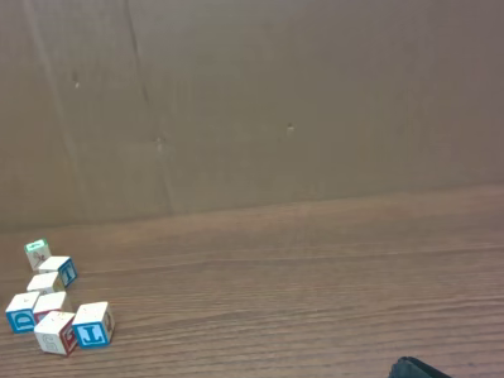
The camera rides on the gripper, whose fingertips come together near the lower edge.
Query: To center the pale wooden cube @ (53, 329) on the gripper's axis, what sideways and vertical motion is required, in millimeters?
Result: left: 132 mm, down: 178 mm
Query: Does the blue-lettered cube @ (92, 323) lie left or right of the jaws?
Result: left
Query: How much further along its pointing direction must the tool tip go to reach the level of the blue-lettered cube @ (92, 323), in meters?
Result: approximately 0.240 m
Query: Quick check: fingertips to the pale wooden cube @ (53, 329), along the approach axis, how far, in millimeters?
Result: approximately 238 mm
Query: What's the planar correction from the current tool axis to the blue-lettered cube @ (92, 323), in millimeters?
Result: left: 95 mm, down: 171 mm
